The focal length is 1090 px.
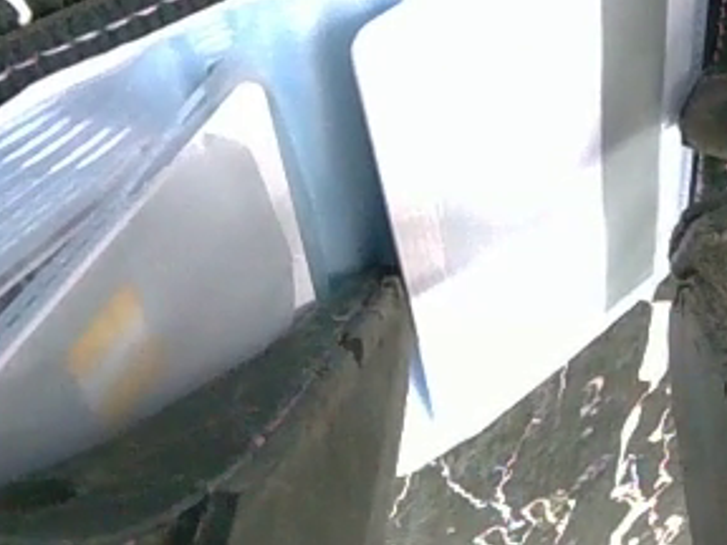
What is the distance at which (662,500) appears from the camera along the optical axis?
0.292 metres

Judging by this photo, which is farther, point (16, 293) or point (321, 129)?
point (321, 129)

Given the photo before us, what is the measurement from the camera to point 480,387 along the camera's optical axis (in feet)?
0.554

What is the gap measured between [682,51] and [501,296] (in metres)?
0.044

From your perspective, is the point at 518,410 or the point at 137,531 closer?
the point at 137,531

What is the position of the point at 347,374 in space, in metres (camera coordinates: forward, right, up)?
(0.109, -0.001, -0.010)

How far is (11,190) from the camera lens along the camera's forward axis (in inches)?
3.83

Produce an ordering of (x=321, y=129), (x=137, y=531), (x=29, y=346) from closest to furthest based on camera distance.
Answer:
(x=137, y=531) → (x=29, y=346) → (x=321, y=129)

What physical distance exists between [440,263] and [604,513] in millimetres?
148

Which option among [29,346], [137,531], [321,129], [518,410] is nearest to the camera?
[137,531]

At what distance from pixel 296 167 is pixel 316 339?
0.060ft

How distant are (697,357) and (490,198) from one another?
0.037 meters

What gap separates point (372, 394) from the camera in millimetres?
124

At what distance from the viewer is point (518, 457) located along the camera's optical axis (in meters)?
0.218

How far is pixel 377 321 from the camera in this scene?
128 mm

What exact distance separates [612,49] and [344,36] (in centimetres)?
4.3

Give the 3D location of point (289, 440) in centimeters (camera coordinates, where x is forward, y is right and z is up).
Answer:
(9.2, -0.6, -1.3)

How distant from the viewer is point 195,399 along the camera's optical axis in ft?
0.339

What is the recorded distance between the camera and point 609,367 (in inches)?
8.65

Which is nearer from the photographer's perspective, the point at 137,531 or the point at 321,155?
the point at 137,531

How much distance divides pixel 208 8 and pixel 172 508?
1.99 inches

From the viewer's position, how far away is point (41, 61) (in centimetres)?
10.2

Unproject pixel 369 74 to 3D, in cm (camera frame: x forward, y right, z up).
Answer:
(11.3, 0.1, 2.1)
